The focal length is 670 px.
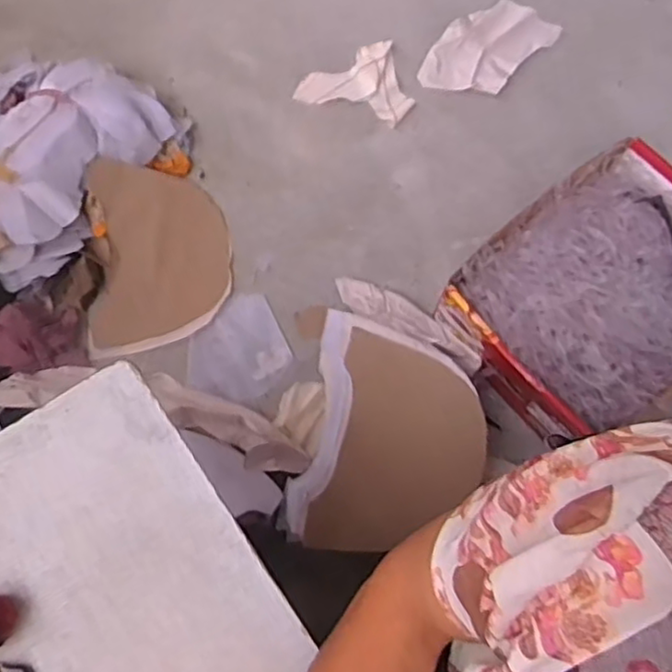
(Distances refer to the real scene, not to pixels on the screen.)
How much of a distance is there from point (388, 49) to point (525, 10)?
0.256 m

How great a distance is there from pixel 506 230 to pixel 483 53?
0.393 metres

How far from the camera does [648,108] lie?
1.138 metres

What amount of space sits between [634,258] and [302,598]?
61.7 cm

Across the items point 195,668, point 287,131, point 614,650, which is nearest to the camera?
point 614,650

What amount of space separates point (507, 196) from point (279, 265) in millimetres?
374

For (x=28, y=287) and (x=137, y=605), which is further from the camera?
(x=28, y=287)

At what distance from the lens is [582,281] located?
0.864m

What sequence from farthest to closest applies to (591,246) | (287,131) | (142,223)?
(287,131), (142,223), (591,246)

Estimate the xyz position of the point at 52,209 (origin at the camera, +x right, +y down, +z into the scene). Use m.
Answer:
(-0.392, -0.175, 0.933)

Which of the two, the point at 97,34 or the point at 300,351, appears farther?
the point at 97,34

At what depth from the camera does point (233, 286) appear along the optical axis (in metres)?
0.996

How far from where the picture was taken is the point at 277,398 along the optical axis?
0.947 metres

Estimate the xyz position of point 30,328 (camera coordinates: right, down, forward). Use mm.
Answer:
(-409, -10, 905)

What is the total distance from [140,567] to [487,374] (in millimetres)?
579

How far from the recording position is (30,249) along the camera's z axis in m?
0.921

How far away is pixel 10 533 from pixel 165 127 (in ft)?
2.408

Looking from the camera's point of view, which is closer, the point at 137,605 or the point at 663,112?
the point at 137,605

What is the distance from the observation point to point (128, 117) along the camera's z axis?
97.8cm

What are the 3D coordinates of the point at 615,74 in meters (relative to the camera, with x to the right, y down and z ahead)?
(0.475, -0.445, 1.147)

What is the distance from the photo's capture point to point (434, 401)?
840 mm

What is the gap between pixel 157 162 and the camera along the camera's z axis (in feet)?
3.433

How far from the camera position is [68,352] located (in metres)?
0.926
